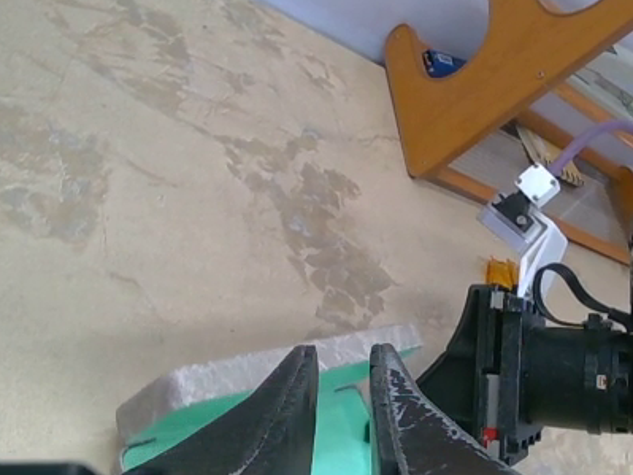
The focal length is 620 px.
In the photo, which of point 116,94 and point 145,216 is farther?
point 116,94

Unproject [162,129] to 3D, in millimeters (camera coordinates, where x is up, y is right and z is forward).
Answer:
(73, -103, 432)

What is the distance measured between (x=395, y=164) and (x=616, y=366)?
1.056ft

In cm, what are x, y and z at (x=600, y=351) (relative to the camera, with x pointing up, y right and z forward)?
(-5.9, 14.6, 30.3)

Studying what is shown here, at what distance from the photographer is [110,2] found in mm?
464

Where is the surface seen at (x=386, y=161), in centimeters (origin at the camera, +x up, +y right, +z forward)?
(7.0, 6.5, 57.2)

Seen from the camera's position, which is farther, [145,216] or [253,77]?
[253,77]

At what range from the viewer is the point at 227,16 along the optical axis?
0.539 m

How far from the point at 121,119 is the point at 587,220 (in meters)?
0.617

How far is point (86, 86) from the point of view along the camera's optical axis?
412 mm

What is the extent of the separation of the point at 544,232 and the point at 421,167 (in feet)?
0.771

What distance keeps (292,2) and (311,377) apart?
1.819 feet

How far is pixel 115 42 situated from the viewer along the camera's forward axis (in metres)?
0.445

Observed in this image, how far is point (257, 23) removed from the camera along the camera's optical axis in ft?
1.837

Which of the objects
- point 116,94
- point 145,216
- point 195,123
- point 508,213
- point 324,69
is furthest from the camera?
point 324,69

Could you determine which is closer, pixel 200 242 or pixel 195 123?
pixel 200 242

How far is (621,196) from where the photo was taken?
2.953 ft

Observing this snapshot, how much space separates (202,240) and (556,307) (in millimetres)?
401

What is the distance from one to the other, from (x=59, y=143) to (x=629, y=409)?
0.349 metres

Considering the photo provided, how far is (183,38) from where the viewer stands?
491 mm

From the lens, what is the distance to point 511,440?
312mm

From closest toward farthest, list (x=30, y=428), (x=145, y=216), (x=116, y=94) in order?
(x=30, y=428), (x=145, y=216), (x=116, y=94)

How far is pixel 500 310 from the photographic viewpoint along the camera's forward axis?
334 mm
